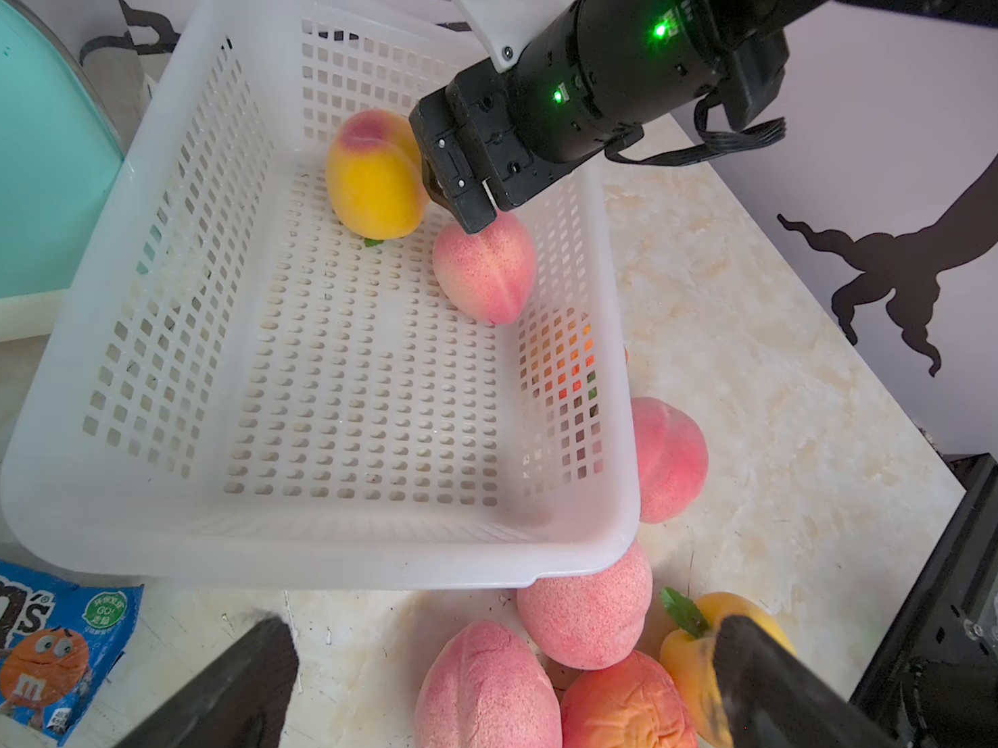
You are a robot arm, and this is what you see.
When laying out callouts, which side of the green leaf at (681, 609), right or left, is nearer the gripper?
Options: left | right

left

Would the fuzzy pink round peach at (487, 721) need a longer hook than the green leaf to pull it in to the camera?
Options: no | yes

no

For the green leaf to switch to the other side of the gripper, must it move left or right in the camera's view?
Options: right | left

left

Should the camera pan left to bring the white basket at (275, 426) to the centre of the shot?
Options: yes | no

yes

If a sensor reports each object's distance from the lens in meters, which reading would be lower, the green leaf or the fuzzy pink round peach?
Options: the green leaf | the fuzzy pink round peach

the fuzzy pink round peach

Which side of the image, left or right, is farther from the white basket at (275, 426)?
Options: right | left

right

